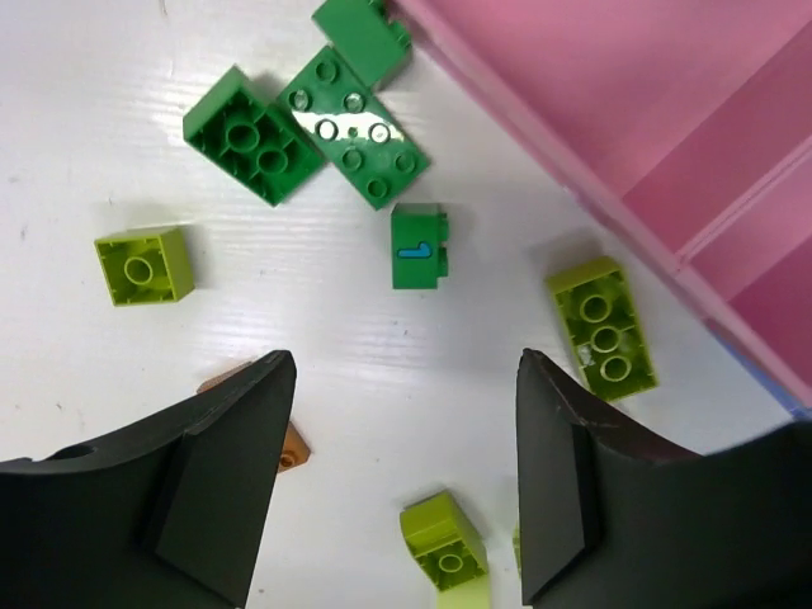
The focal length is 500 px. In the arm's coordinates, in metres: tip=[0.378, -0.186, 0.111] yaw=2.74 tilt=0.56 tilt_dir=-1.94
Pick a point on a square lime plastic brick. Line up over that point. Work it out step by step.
Square lime plastic brick: at (145, 263)
Going straight down, the gripper lands at: (398, 280)
Gap right in the picture: about -0.118 m
Gap up in the picture: about 0.011 m
Picture right, in the arm's axes = (cos(yaw), sin(yaw)) = (cos(2.74), sin(2.74)) = (-0.920, 0.391)
Picture up, in the arm's axes = (-sin(yaw), cos(yaw)) = (-0.391, -0.920)
Move = gap right * picture right + gap up * picture up = -0.118 * (-0.920, 0.391) + 0.011 * (-0.391, -0.920) = (0.104, -0.056) m
New position = tip + move = (0.378, -0.186) + (0.104, -0.056) = (0.482, -0.242) m
Distance to move = sqrt(0.104^2 + (-0.056)^2) = 0.118 m
Lined up to begin with (within 0.02 m)? 0.118 >= 0.02, so no
